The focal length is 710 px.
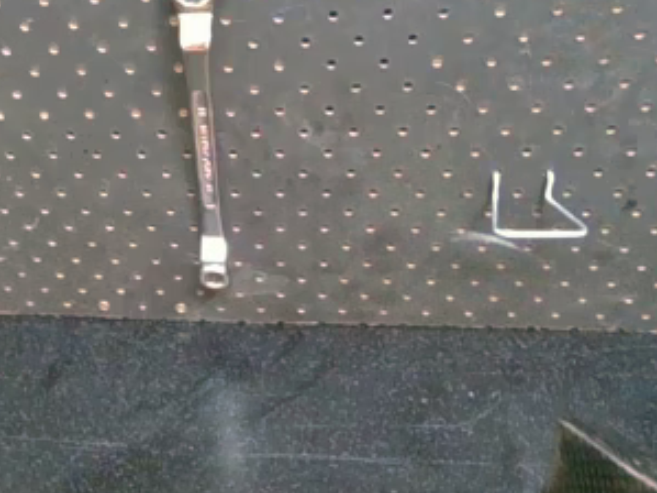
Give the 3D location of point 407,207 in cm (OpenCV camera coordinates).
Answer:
(4.2, -2.2, 41.8)

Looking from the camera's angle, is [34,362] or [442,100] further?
[34,362]

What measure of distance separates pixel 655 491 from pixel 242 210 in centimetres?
34.5

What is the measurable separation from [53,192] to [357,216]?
0.584ft

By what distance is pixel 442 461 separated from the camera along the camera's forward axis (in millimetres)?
411

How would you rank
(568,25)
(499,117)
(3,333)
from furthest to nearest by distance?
(3,333) > (499,117) > (568,25)

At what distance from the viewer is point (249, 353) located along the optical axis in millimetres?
454

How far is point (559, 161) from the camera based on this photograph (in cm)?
40.1

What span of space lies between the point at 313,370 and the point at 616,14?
0.817 feet

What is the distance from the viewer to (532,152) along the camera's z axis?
0.398m

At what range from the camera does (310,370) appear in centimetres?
44.7

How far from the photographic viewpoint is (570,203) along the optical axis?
41.9cm

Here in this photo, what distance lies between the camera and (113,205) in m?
0.408

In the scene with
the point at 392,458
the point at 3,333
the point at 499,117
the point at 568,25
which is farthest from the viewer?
the point at 3,333

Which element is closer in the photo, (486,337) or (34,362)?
(34,362)

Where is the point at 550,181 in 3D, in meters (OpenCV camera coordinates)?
(0.115, -0.035, 0.408)

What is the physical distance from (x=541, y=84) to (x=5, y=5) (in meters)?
0.269

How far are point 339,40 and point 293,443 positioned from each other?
22.1 cm

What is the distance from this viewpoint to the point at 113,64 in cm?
35.1

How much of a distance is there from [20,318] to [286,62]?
0.257m

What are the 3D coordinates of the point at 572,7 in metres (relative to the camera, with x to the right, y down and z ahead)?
(0.109, -0.110, 0.347)

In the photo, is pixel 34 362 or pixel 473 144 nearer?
pixel 473 144

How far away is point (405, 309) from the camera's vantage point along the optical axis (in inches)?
18.41
